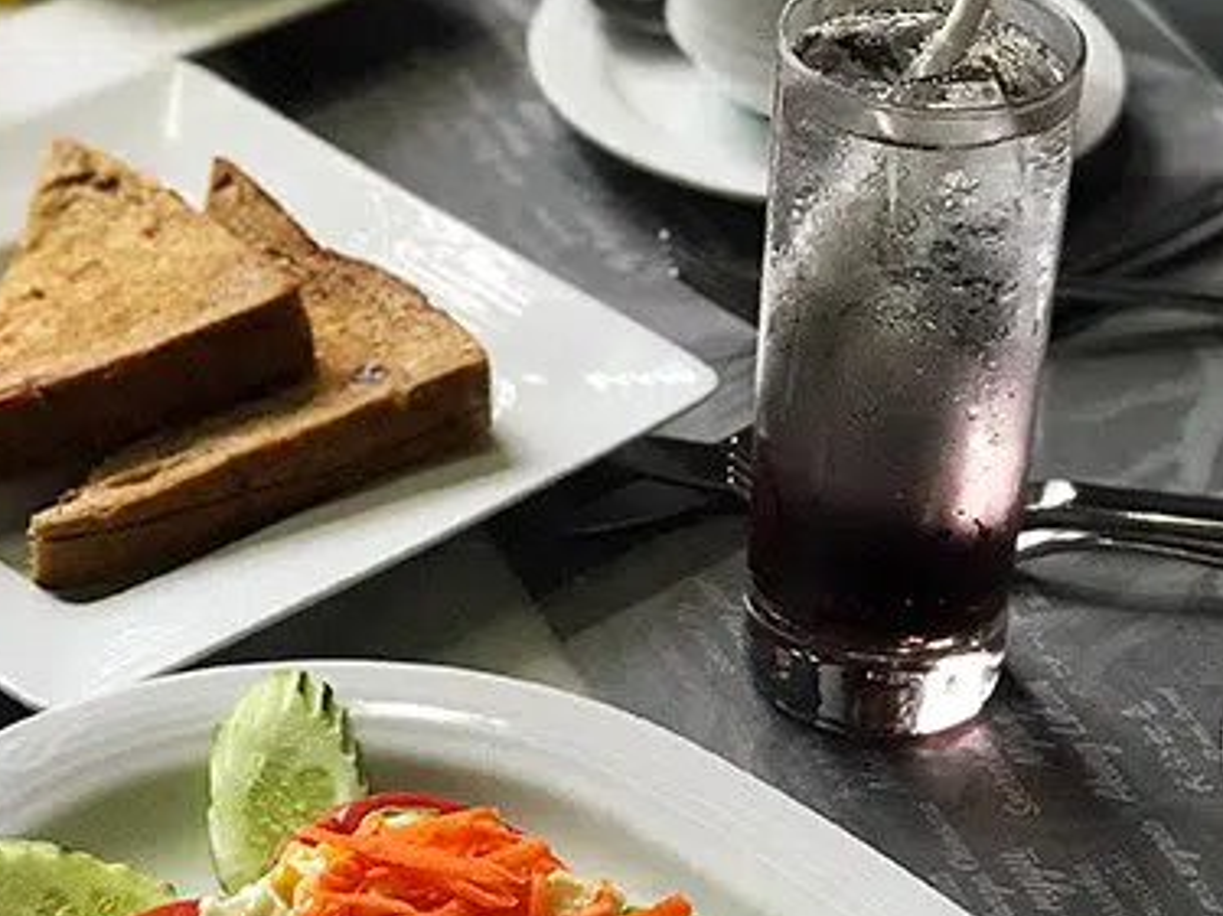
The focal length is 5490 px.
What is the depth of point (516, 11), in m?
1.43
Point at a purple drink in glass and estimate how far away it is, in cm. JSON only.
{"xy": [905, 347], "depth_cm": 112.2}
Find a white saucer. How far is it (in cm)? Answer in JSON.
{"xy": [696, 109], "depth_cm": 136.9}
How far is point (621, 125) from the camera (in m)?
1.36
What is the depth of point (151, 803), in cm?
108.6
